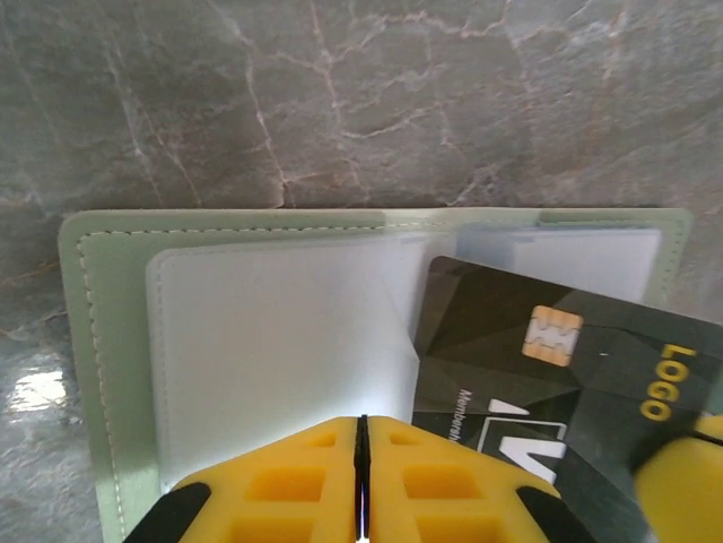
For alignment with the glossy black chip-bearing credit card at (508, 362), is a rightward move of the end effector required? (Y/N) Y
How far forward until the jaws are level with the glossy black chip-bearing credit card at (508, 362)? 0.9 centimetres
